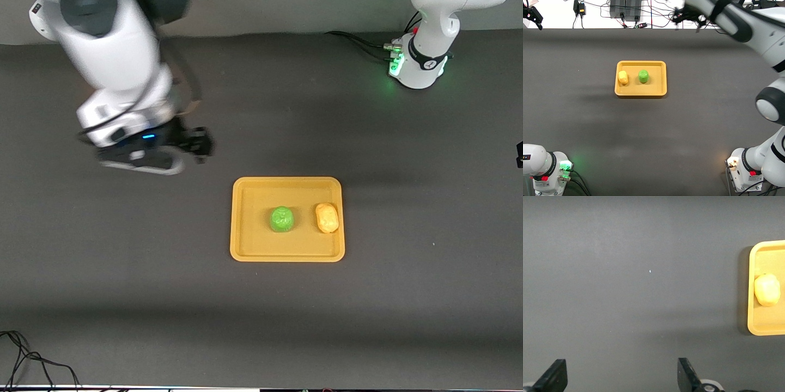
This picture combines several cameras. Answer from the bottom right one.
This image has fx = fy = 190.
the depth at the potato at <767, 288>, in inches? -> 20
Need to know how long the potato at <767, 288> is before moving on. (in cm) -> 9
